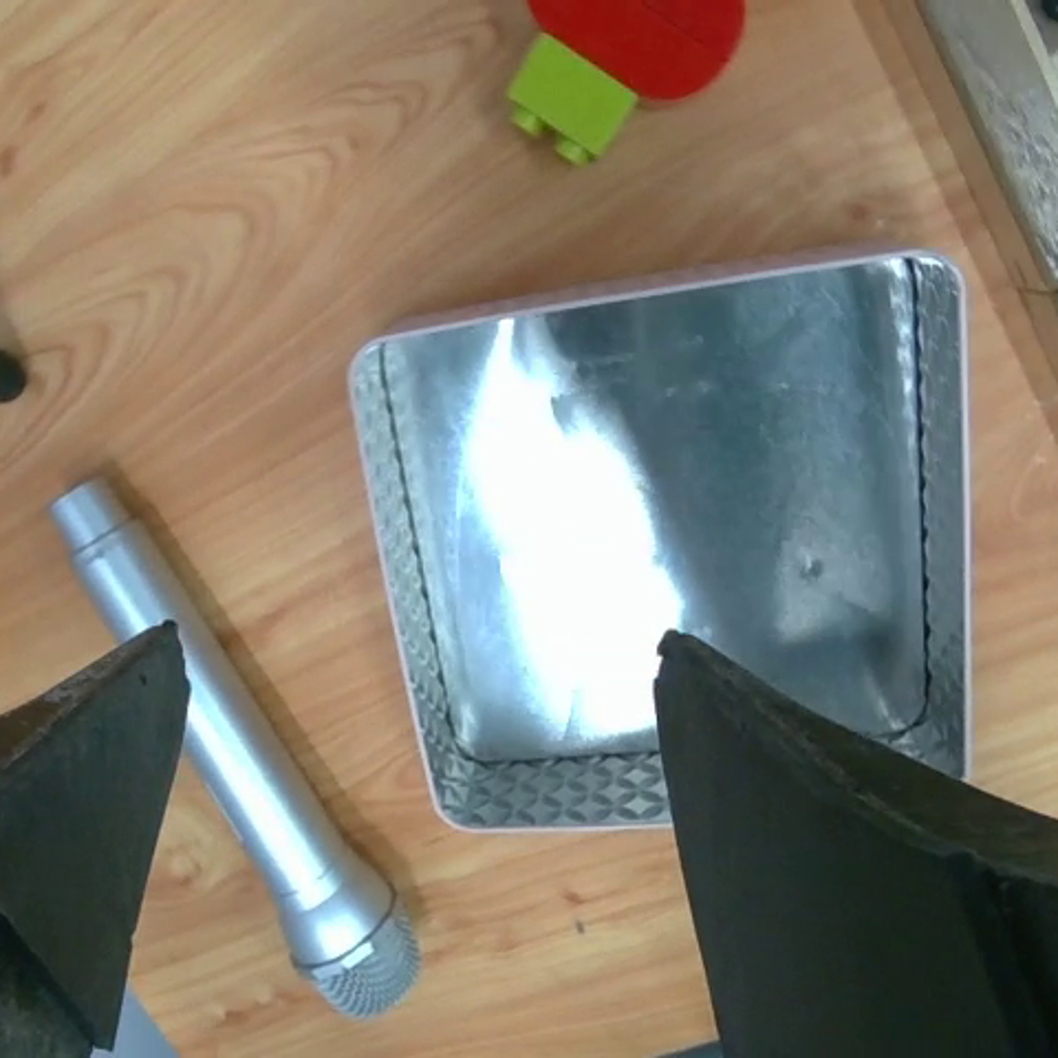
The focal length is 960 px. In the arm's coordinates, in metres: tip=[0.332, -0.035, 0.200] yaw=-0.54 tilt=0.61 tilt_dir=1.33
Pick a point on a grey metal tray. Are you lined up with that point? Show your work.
Grey metal tray: at (662, 450)
Going straight down, the gripper lands at: (531, 427)
Offset right in the image ≈ 0.044 m
Offset up in the image ≈ -0.005 m
Image right, in the arm's axes = (cos(yaw), sin(yaw)) = (cos(-0.54), sin(-0.54)) = (0.858, -0.514)
Image up, in the arm's axes = (-sin(yaw), cos(yaw)) = (0.514, 0.858)
Move = offset right * image right + offset up * image up = 0.044 * (0.858, -0.514) + (-0.005) * (0.514, 0.858) = (0.035, -0.027) m
New position = tip + move = (0.332, -0.035) + (0.035, -0.027) = (0.367, -0.062) m
Distance to move = sqrt(0.035^2 + (-0.027)^2) = 0.044 m
Lined up (within 0.02 m)? 0.044 >= 0.02, so no
